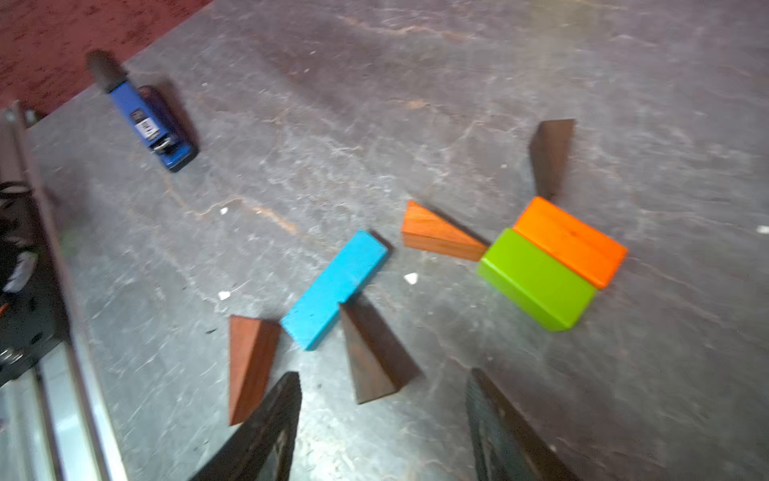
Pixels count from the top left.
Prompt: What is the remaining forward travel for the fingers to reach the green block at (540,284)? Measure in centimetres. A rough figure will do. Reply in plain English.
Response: Measured along the approach axis, the fingertips are short of the green block at (540,284) by 7 cm.

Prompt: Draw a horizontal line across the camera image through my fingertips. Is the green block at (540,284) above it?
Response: Yes.

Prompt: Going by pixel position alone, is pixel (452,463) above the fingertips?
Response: No.

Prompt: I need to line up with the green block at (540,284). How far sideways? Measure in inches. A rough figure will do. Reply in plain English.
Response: The left/right gap between the gripper fingers and the green block at (540,284) measures 4 in to the right.

